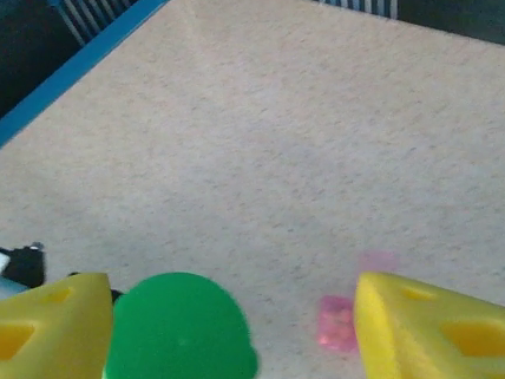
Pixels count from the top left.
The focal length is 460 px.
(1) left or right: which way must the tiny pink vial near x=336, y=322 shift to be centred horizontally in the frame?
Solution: left
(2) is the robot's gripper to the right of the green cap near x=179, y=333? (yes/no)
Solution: yes
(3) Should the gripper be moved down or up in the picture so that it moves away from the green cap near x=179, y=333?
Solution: up
